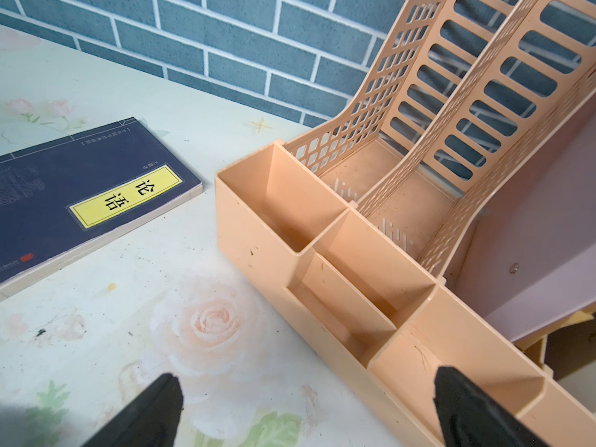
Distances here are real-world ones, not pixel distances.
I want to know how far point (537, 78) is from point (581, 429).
34.7 centimeters

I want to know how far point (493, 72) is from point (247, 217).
33.6 centimeters

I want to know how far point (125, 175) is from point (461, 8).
41.8 centimeters

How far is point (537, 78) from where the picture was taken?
32.3 centimeters

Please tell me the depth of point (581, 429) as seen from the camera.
16.3 centimeters

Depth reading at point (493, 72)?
31.3 centimeters

